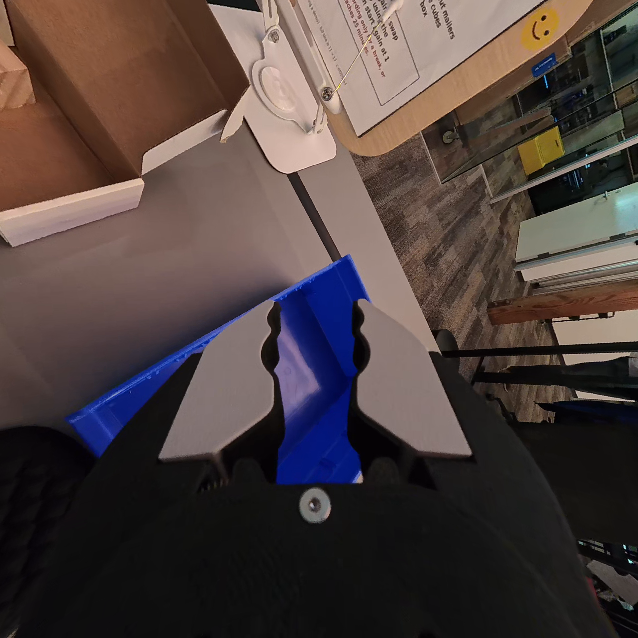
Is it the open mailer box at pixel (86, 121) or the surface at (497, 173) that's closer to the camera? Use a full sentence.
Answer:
Checking the open mailer box at pixel (86, 121) against the surface at (497, 173), the one with less depth is the open mailer box at pixel (86, 121).
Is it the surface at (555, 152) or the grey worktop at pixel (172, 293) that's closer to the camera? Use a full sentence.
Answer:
Checking the surface at (555, 152) against the grey worktop at pixel (172, 293), the one with less depth is the grey worktop at pixel (172, 293).
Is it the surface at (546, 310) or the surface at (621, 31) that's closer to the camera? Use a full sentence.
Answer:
Checking the surface at (546, 310) against the surface at (621, 31), the one with less depth is the surface at (546, 310).
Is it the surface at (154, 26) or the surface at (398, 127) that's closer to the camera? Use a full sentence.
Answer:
Checking the surface at (154, 26) against the surface at (398, 127), the one with less depth is the surface at (154, 26).
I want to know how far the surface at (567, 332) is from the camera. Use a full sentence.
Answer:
In camera coordinates, the surface at (567, 332) has a depth of 4.13 meters.
